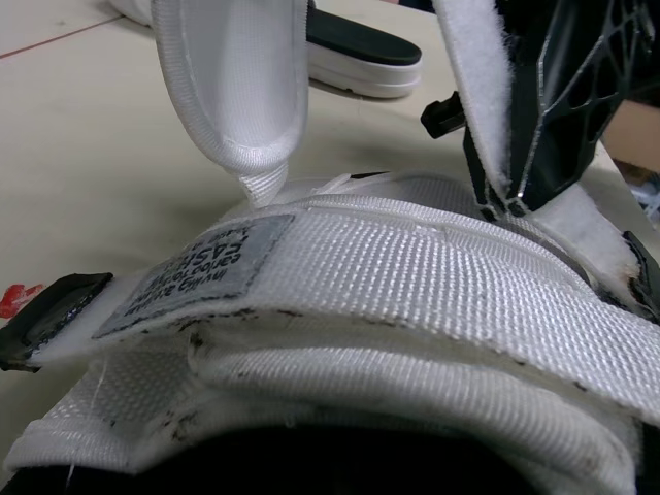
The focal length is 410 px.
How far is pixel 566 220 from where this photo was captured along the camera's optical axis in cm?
7.6

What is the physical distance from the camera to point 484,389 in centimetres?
5.2

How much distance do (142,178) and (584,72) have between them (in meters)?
0.14

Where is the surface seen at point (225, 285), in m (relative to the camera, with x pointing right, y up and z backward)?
(-0.015, -0.006, -0.059)

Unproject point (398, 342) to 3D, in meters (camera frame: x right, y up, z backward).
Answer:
(0.009, -0.013, -0.053)

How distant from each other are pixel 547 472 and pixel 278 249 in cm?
4.7

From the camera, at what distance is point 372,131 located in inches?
8.99

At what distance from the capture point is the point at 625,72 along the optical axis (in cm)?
7.6

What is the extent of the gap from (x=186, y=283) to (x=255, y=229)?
1.4 cm

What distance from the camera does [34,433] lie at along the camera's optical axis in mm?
63

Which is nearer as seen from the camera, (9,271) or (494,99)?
(494,99)

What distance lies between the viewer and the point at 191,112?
0.261ft

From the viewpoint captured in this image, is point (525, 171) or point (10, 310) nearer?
point (525, 171)

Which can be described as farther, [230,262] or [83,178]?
[83,178]

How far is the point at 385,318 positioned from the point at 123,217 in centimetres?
11.2

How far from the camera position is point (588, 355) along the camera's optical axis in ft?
0.18

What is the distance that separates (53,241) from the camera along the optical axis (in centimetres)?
11.8

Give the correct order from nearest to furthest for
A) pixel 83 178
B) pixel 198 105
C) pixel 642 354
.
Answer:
pixel 642 354 → pixel 198 105 → pixel 83 178

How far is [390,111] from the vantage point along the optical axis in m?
0.26

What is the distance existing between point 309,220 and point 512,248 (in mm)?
32

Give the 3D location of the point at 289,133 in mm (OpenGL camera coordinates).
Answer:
(-11, 30, -109)

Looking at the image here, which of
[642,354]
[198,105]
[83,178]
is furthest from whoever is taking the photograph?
[83,178]
